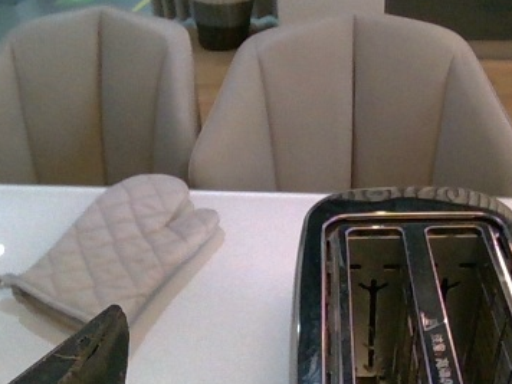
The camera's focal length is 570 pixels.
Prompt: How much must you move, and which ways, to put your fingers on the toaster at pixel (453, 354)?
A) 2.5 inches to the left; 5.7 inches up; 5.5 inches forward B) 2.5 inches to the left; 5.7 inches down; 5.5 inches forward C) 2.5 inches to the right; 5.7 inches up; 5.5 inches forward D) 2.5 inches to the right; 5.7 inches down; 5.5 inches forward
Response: D

